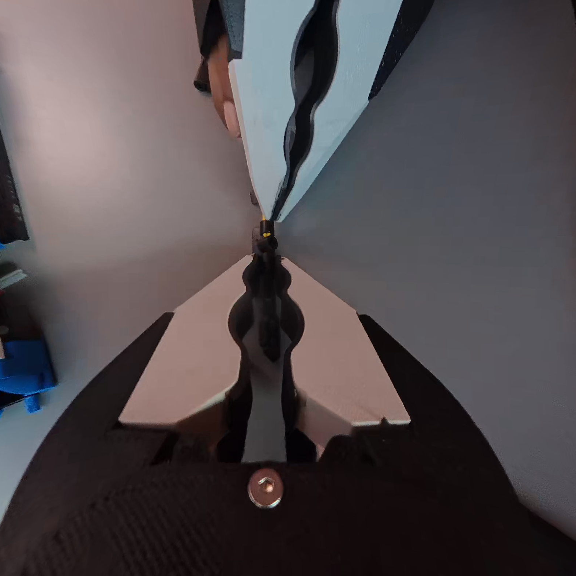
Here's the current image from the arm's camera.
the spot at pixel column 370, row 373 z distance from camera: 7.8 centimeters.
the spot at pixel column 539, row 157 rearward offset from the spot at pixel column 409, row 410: 10.6 centimeters.
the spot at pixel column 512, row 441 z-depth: 14.8 centimeters.
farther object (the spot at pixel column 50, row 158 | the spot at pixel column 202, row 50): The spot at pixel column 50, row 158.
